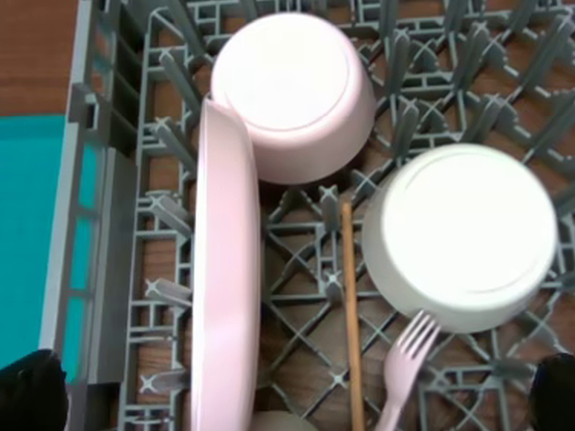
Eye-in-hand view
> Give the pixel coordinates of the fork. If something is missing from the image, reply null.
<396, 381>
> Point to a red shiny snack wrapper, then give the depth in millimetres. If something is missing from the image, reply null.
null
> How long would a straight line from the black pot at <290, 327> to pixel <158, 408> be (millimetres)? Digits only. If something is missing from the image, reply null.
null
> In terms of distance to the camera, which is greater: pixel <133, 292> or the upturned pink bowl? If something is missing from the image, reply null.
pixel <133, 292>
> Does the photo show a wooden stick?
yes
